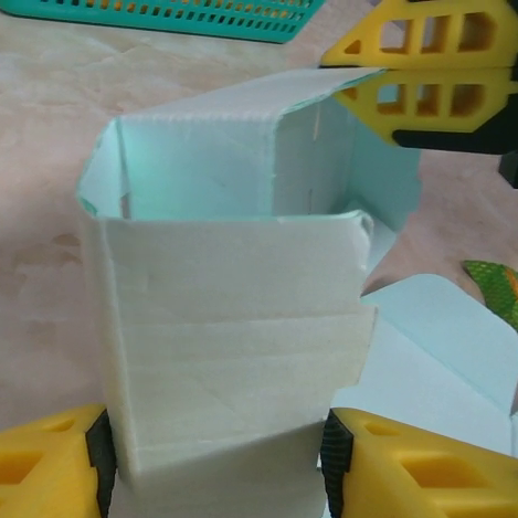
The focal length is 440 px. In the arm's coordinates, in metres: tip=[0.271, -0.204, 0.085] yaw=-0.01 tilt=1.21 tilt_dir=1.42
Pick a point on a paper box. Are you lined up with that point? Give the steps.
Paper box: pixel (230, 247)
Spot straight below the gripper: (220, 427)
Error right in the picture ≈ -0.015 m, after correcting for the viewing angle (in raw pixels, the point is right of the landing spot)
Error up in the picture ≈ 0.009 m
Picture right, in the arm's axes = (cos(yaw), sin(yaw)) = (cos(-0.01), sin(-0.01)) = (1.000, -0.010)
Picture up, in the arm's axes = (-sin(yaw), cos(yaw)) = (0.010, 1.000)
Move = error right × picture right + error up × picture up = -0.015 × (1.000, -0.010) + 0.009 × (0.010, 1.000) = (-0.015, 0.009) m
Goal = tip + move = (0.271, -0.204) + (-0.015, 0.009) = (0.256, -0.195) m
Distance to move = √((-0.015)² + 0.009²) = 0.017 m
Lined up (within 0.02 m)? 0.017 < 0.02, so yes
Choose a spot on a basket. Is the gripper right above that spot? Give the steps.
Basket: pixel (270, 21)
Spot straight below the gripper: (220, 427)
Error right in the picture ≈ 0.059 m
Error up in the picture ≈ 0.397 m
Picture right, in the arm's axes = (cos(yaw), sin(yaw)) = (cos(-0.01), sin(-0.01)) = (1.000, -0.010)
Picture up, in the arm's axes = (-sin(yaw), cos(yaw)) = (0.010, 1.000)
Move = error right × picture right + error up × picture up = 0.059 × (1.000, -0.010) + 0.397 × (0.010, 1.000) = (0.063, 0.396) m
Goal = tip + move = (0.271, -0.204) + (0.063, 0.396) = (0.334, 0.192) m
Distance to move = √(0.063² + 0.396²) = 0.401 m
Lined up (within 0.02 m)? 0.401 ≥ 0.02, so no
